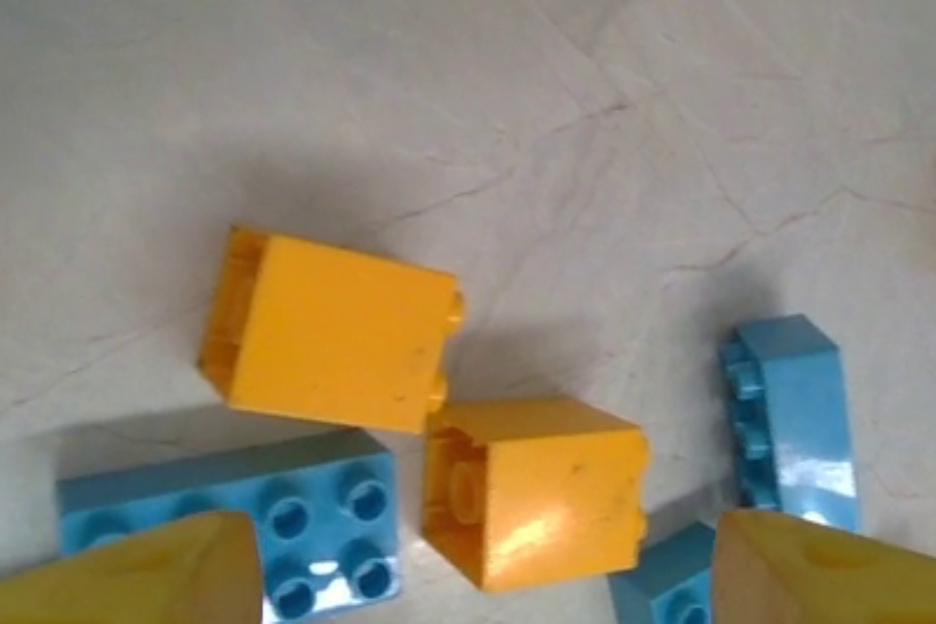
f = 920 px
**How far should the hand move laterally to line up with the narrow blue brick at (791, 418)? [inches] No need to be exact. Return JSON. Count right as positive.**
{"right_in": 3}

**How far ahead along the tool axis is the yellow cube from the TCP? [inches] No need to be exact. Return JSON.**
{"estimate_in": 3}

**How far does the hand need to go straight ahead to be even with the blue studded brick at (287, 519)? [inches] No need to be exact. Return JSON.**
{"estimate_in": 3}

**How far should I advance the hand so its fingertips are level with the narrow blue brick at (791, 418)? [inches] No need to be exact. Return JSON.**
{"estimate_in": 4}

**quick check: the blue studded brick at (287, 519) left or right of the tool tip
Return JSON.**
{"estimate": "left"}

